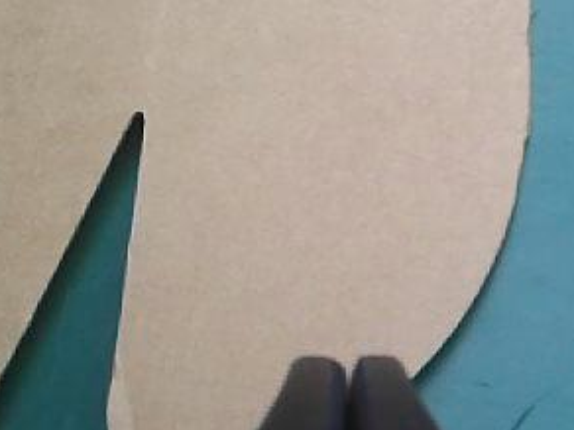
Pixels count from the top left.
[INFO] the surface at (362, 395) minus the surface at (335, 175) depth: -5.2 inches
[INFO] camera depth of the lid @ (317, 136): 9.5 inches
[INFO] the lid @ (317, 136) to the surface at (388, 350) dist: 2.2 inches
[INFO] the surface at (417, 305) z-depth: 8.8 inches
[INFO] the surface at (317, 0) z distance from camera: 10.1 inches
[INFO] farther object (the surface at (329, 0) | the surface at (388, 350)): the surface at (329, 0)
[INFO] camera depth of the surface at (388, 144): 9.4 inches
